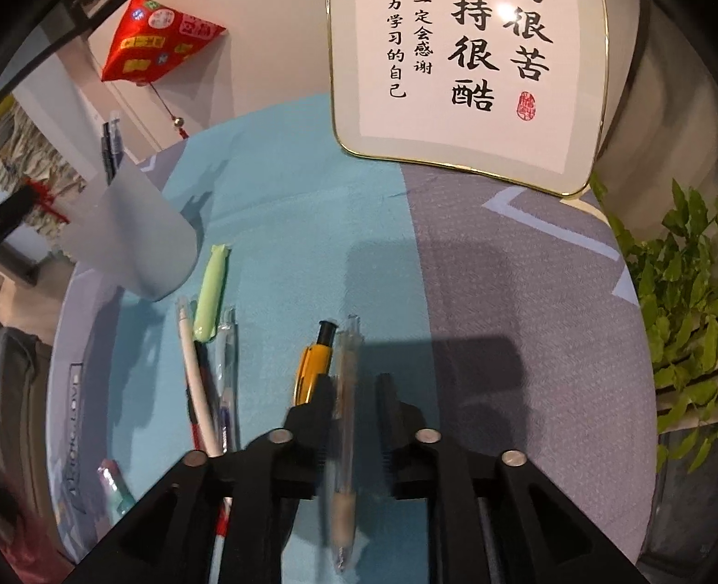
Q: What distance is point (316, 502) from the camera at (millimeters)?
A: 111 mm.
Q: From where this photo was taken, how far away is the table at (519, 316) (millimeters)?
A: 133 mm.
Q: How much extra depth does point (367, 83) have over point (533, 332) (millimeters)?
A: 30 mm.
Q: Estimate the true distance between point (452, 455) and point (316, 502). [millimeters]
A: 87 mm.
Q: How do point (478, 177) and point (452, 455) compare, which is closer to the camera?
A: Point (452, 455).
